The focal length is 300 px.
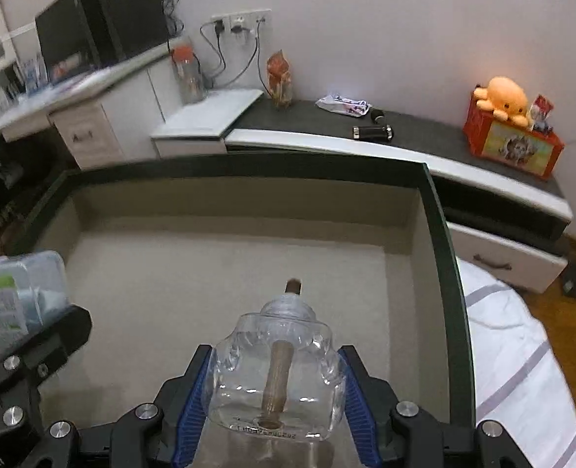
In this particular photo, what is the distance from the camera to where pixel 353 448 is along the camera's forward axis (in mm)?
113

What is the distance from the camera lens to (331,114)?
39.95 inches

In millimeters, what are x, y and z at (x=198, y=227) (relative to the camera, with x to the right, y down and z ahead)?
(-67, -6, 220)

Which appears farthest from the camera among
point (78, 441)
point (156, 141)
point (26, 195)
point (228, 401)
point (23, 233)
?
point (26, 195)

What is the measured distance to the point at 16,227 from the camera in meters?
1.36

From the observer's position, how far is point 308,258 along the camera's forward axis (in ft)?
0.64

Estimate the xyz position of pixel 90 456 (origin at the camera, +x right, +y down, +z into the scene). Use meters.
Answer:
(-0.052, 0.056, 0.050)

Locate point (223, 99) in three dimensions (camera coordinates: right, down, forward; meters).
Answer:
(-0.250, -0.549, 1.121)

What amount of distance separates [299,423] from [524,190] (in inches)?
39.10

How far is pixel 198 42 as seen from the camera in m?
1.04

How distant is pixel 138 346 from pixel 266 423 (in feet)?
0.36

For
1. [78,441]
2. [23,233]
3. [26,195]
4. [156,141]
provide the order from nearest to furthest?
1. [78,441]
2. [23,233]
3. [156,141]
4. [26,195]

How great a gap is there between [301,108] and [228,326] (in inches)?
40.99

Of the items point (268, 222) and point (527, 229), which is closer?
point (268, 222)

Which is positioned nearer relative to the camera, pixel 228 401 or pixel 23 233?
pixel 228 401

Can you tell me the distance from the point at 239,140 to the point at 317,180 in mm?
808

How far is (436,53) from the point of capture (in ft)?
2.72

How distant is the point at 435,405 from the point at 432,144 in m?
0.95

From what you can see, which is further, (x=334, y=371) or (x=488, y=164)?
(x=488, y=164)

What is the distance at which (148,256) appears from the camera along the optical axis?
206 millimetres

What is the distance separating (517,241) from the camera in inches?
30.30

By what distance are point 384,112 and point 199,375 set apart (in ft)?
3.73

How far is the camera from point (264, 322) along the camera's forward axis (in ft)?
0.37
